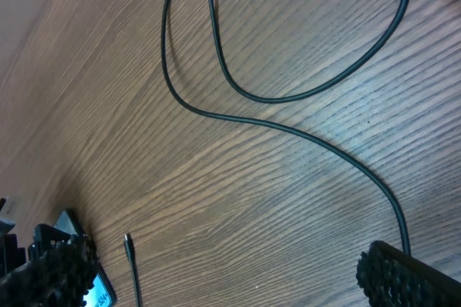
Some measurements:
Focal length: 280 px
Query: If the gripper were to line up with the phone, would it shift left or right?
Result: Left
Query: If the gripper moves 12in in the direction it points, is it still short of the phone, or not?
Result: Nope
